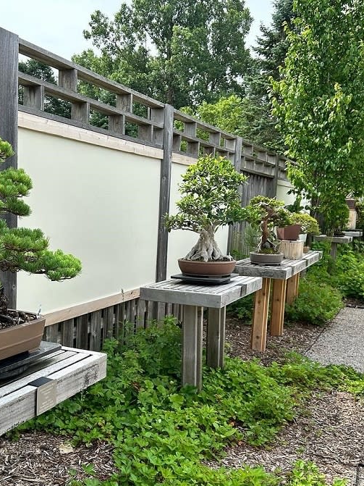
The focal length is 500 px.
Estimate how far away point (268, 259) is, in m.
4.848
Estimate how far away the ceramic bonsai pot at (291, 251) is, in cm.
560.5
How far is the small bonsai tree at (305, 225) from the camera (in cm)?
596.5
